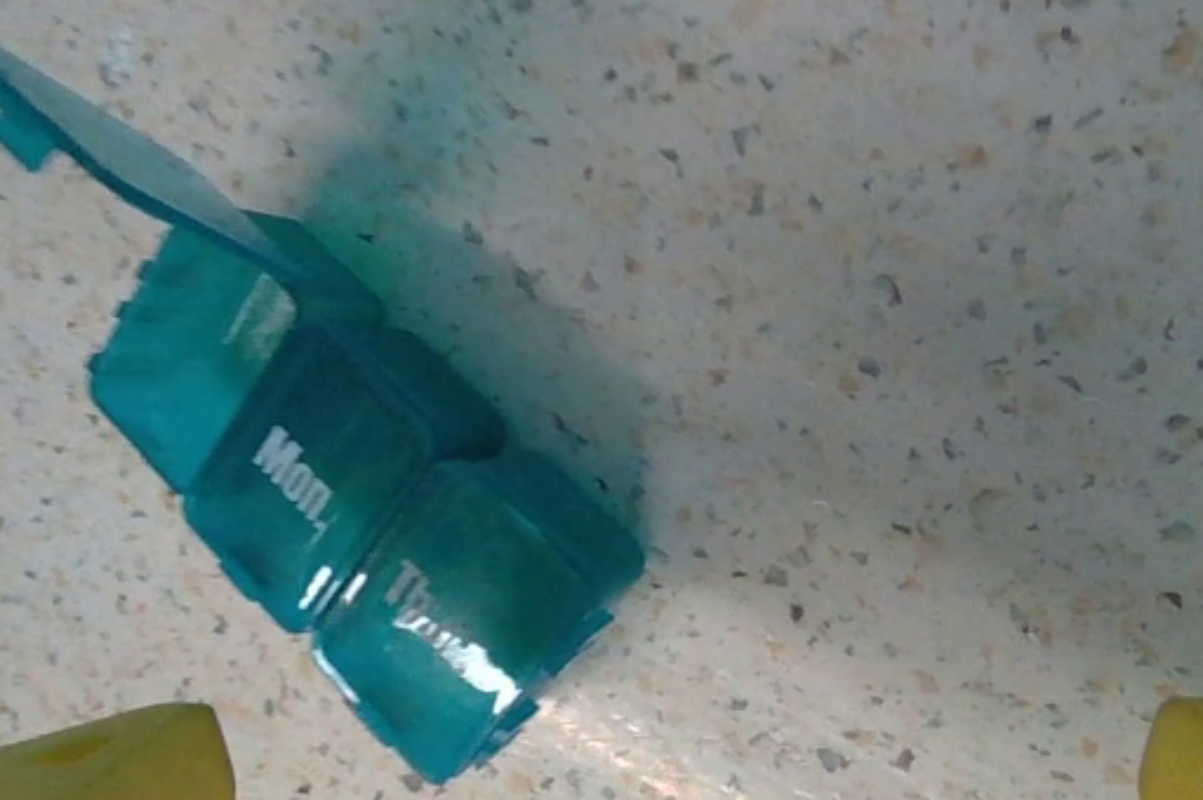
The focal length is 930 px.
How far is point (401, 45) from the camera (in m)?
0.145
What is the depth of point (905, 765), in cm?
12.4
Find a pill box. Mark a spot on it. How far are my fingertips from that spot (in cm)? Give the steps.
Where the fingertips would meet: pixel (683, 749), depth: about 9.3 cm
Pill box: pixel (361, 516), depth: about 12.4 cm
Forward = object depth - fingertip depth = 12.4 - 9.3 = 3.1 cm
Right of the fingertips: about -4.3 cm
Down from the fingertips: about -2.0 cm
Total distance = sqrt(forward^2 + right^2 + down^2) = sqrt(3.1^2 + (-4.3)^2 + (-2.0)^2) = 5.7 cm
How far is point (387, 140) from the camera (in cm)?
14.7
